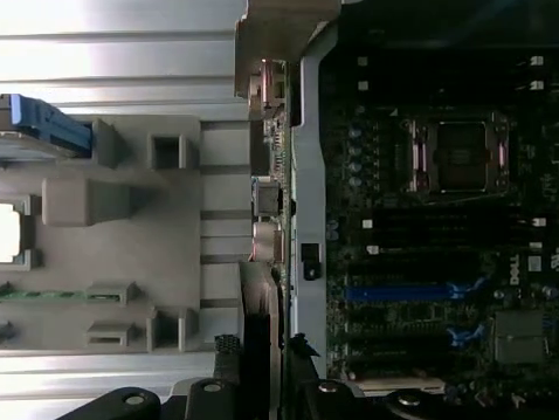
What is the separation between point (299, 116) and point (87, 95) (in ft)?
0.756

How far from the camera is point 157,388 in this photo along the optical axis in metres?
0.405

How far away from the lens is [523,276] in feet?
1.380

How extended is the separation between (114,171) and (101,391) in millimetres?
198

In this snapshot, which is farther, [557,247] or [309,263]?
[557,247]

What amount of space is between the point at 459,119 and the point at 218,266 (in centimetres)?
24.5

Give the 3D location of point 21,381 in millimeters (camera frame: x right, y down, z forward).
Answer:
(-232, 155, 394)

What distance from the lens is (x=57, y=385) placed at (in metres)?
0.397

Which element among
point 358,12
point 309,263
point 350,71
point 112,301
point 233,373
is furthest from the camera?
point 350,71

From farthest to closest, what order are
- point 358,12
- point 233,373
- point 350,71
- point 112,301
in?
point 350,71, point 112,301, point 358,12, point 233,373

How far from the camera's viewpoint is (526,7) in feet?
1.058

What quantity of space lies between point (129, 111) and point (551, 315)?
0.414m

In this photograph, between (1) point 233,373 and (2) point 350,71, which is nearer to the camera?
(1) point 233,373

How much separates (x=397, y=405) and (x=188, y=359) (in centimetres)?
33.8

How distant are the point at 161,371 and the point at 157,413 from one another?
1.102 feet

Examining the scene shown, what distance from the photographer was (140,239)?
398mm

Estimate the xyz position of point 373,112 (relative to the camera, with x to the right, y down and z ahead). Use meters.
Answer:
(0.080, -0.083, 0.402)

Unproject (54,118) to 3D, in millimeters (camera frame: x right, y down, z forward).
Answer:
(-142, -58, 279)

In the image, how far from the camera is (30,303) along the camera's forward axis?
387 millimetres

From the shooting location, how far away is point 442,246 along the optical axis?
1.333 ft

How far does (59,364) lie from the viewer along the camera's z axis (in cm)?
39.6

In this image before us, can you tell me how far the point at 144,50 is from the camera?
0.399m

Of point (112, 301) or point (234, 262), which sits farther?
point (234, 262)
